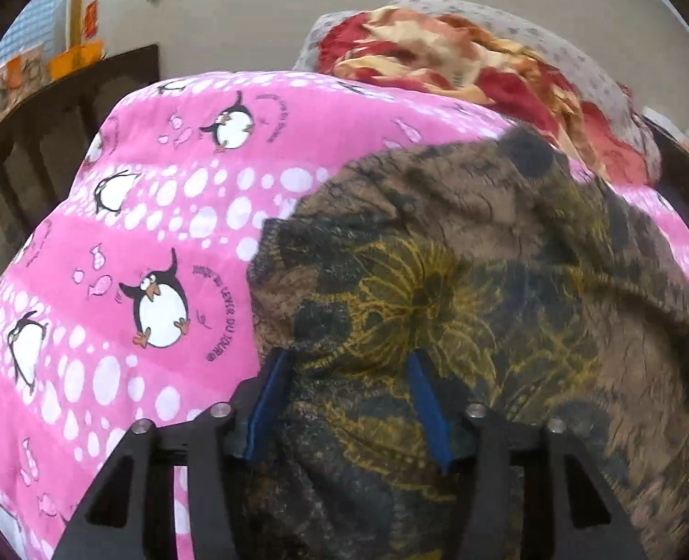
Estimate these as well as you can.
Next, the distance between pixel (255, 62) and pixel (379, 318). Report lengths in m. Round it.
=> 1.32 metres
Tell me which of pixel (255, 62) and pixel (422, 381) is more distant from the lens.
=> Pixel (255, 62)
What's the distance between pixel (148, 294) and pixel (186, 110) (m)? Round it.
=> 0.16 metres
Give an estimate of the distance between pixel (393, 270) and pixel (422, 381). Report lengths in m. Round it.
=> 0.05 metres
For this image, is pixel (148, 294) less than 0.069 metres away from the camera? (yes/no)
=> No
Between pixel (393, 270) and pixel (186, 110), which is nearer the lens?
=> Pixel (393, 270)
